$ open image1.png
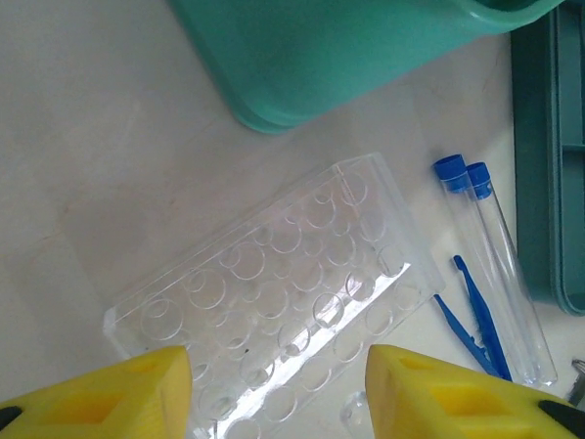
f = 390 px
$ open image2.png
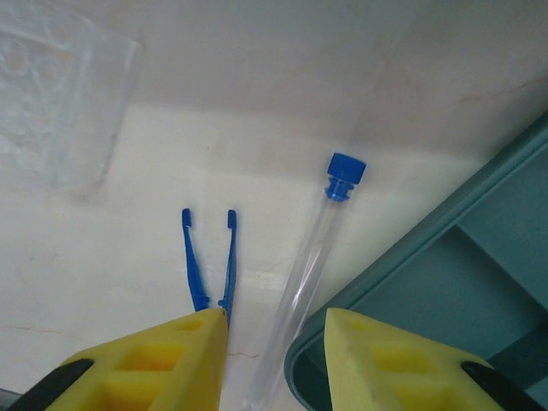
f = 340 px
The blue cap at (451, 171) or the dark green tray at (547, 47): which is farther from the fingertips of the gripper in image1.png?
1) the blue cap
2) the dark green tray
2
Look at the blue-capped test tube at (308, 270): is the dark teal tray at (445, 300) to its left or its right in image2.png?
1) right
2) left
1
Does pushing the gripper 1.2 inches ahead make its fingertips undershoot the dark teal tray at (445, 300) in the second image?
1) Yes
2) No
1
